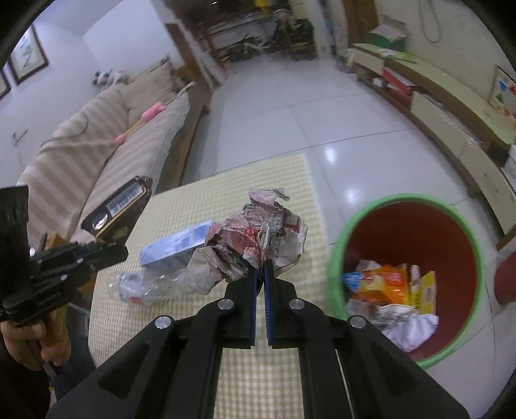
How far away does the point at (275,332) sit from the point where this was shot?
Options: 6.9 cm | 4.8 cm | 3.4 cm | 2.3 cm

6.9 cm

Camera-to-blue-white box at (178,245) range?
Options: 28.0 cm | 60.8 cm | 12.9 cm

28.0 cm

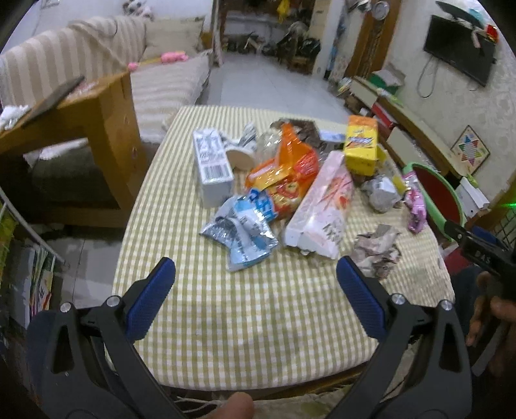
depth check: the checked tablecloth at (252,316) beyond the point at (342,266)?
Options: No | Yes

Yes

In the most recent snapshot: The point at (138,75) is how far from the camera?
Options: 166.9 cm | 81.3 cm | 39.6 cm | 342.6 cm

81.3 cm

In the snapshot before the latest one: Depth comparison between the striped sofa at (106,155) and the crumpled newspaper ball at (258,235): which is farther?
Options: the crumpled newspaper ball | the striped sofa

the striped sofa

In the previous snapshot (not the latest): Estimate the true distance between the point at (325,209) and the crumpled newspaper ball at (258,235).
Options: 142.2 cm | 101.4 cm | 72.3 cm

72.3 cm

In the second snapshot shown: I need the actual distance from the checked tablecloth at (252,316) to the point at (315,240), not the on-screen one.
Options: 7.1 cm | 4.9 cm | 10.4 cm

10.4 cm

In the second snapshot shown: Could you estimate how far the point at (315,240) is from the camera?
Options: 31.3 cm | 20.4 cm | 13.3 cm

20.4 cm

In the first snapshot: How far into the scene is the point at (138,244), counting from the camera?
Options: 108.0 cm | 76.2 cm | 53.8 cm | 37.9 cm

37.9 cm

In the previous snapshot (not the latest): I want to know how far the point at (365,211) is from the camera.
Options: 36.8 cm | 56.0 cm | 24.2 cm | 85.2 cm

24.2 cm

